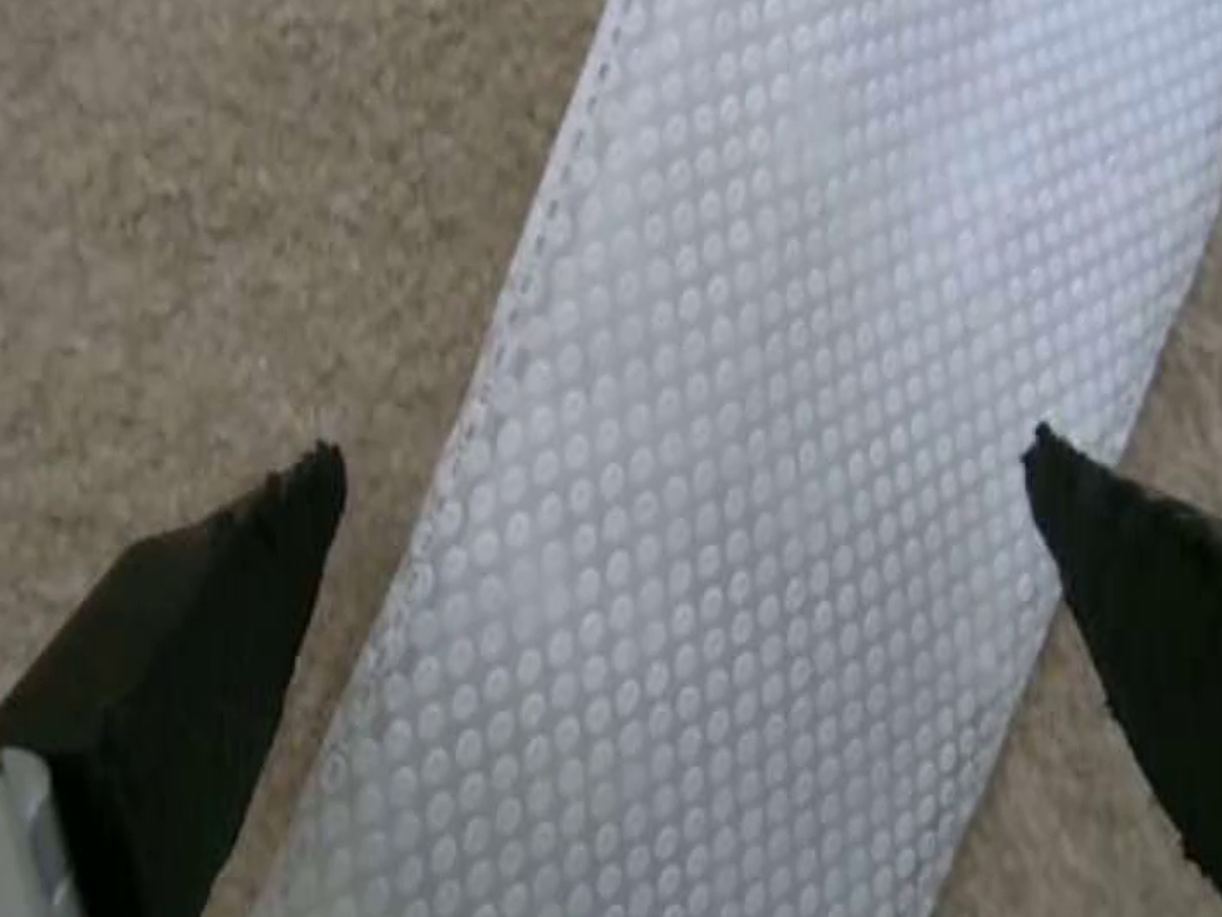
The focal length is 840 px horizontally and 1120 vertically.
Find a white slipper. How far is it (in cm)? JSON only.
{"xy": [831, 427], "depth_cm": 13.9}
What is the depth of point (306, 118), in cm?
13.9
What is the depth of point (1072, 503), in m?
0.115
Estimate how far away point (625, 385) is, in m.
0.131
